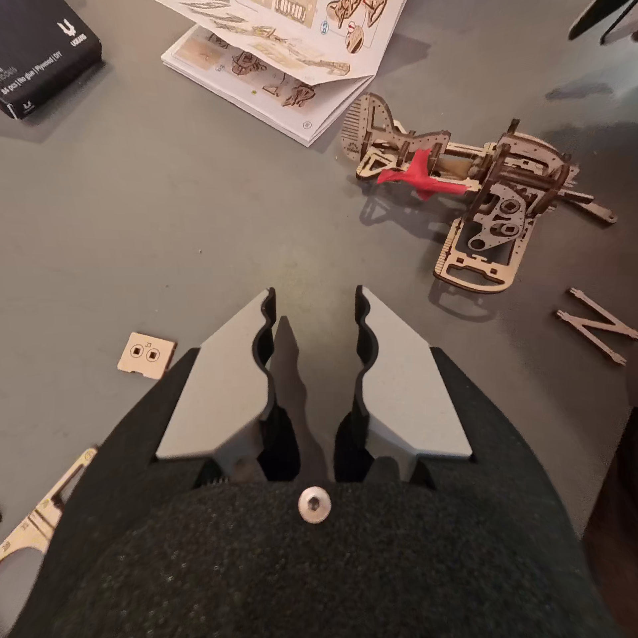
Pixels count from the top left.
> Pick the farther one: the half-built wooden plane model seen at (479, 193) or the surface at (192, 319).
surface at (192, 319)
> The open instruction booklet seen at (276, 62) from the black box seen at (45, 55), distance in inches? Digits only.
7.2
> What's the depth to the surface at (579, 235) in inches? Digits only.
6.9
